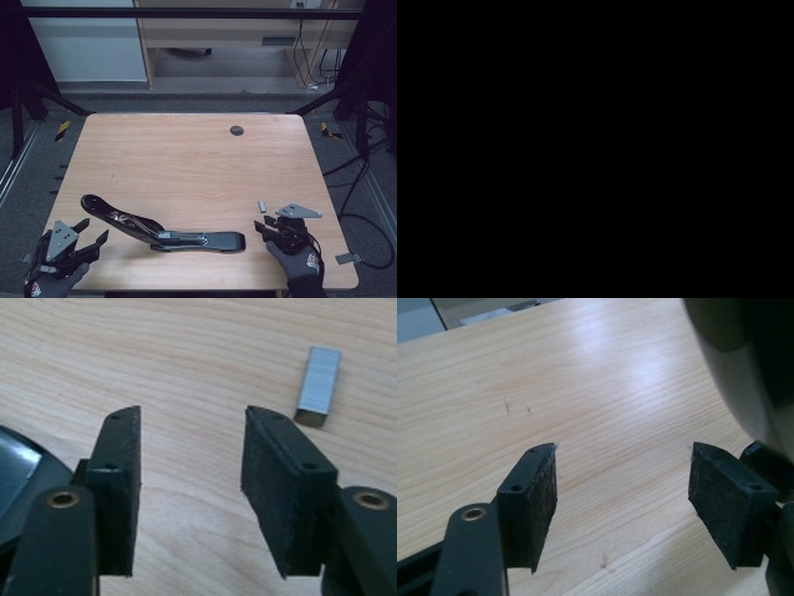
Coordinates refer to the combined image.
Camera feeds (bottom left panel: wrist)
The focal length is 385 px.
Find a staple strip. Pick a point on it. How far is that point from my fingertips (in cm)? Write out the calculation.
Where the fingertips would meet: pixel (190, 434), depth ≈ 11.2 cm
Staple strip: pixel (320, 385), depth ≈ 16.0 cm
Forward = object depth - fingertip depth = 16.0 - 11.2 = 4.8 cm
Right of the fingertips ≈ 5.8 cm
Down from the fingertips ≈ -1.8 cm
Total distance = sqrt(forward^2 + right^2 + down^2) = sqrt(4.8^2 + 5.8^2 + (-1.8)^2) = 7.7 cm
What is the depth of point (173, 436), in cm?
16.8
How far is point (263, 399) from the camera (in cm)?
17.1
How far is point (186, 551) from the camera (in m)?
0.14
